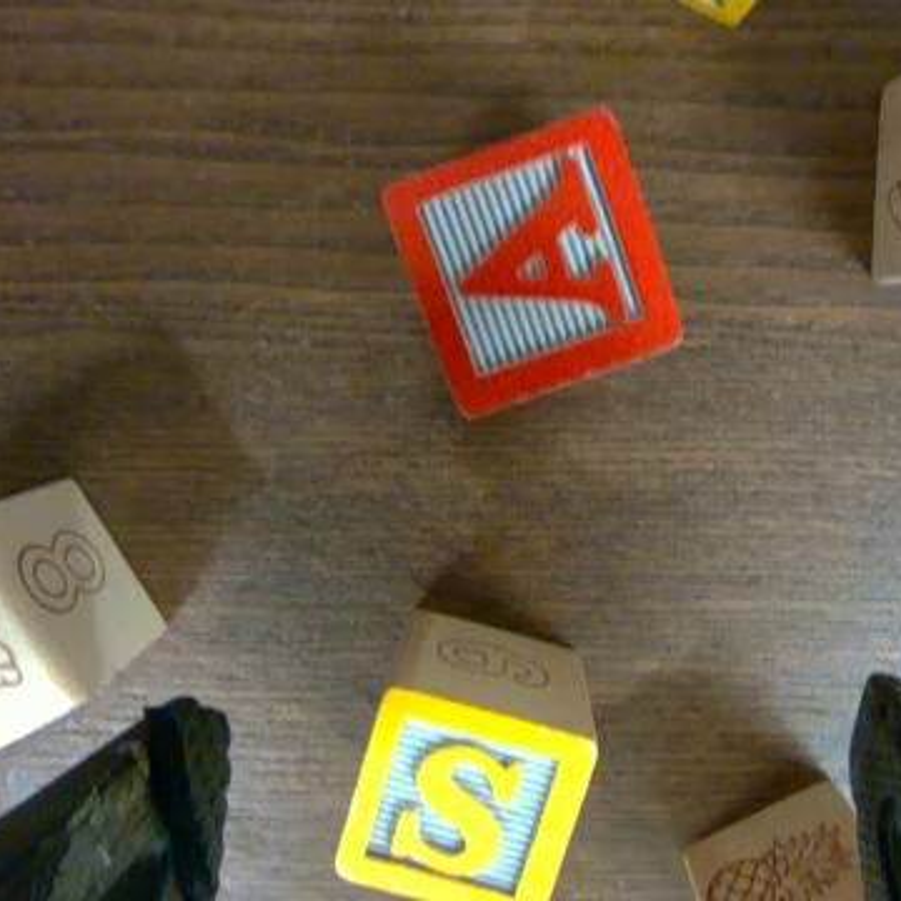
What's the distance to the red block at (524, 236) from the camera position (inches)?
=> Around 4.0 in
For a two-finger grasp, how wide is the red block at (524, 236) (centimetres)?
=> Around 3.0 cm
